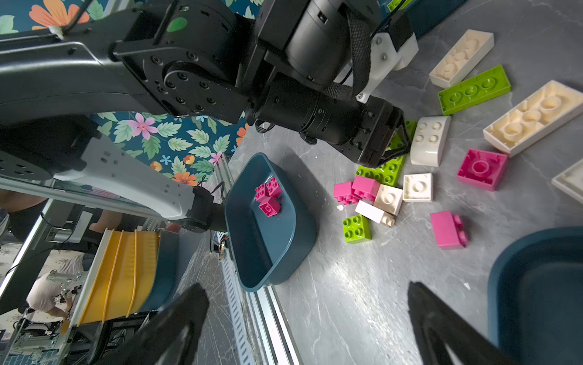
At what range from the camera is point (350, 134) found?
0.227 metres

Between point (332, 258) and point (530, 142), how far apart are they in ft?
0.852

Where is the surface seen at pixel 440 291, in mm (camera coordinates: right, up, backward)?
(144, -115, -216)

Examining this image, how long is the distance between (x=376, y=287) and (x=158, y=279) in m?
0.709

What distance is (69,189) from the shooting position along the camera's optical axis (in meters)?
0.615

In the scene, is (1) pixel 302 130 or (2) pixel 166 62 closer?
(2) pixel 166 62

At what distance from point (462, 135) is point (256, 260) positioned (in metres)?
0.381

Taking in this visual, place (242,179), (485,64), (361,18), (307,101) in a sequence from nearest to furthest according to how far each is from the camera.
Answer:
(361,18) → (307,101) → (485,64) → (242,179)

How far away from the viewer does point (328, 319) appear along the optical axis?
29.0 centimetres

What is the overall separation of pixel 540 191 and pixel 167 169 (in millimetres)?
911

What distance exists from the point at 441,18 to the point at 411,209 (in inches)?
10.89

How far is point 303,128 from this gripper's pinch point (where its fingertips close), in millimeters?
144

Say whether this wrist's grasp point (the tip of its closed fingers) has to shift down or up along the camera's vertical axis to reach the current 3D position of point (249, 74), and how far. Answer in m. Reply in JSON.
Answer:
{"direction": "up", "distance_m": 0.120}

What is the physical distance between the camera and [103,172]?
0.935 ft

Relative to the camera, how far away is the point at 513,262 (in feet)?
0.498

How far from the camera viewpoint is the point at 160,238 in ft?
2.468

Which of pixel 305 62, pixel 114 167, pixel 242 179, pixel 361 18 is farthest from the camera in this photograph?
pixel 242 179

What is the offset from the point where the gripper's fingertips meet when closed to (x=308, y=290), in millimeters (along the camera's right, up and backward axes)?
(9, -122, -232)

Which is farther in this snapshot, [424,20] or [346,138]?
[424,20]

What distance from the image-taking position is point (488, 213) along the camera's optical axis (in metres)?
0.209

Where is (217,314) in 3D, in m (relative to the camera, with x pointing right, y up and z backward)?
(-0.198, -0.296, -0.463)

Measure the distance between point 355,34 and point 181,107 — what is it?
13.8 cm

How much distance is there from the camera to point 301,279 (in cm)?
34.5

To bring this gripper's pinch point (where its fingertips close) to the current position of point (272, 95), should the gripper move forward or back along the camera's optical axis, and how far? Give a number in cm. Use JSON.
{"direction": "forward", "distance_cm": 7.6}

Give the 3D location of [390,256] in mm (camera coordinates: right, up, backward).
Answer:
(110, -96, -261)

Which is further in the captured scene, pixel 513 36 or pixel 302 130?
pixel 513 36

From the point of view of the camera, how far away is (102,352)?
84.96 inches
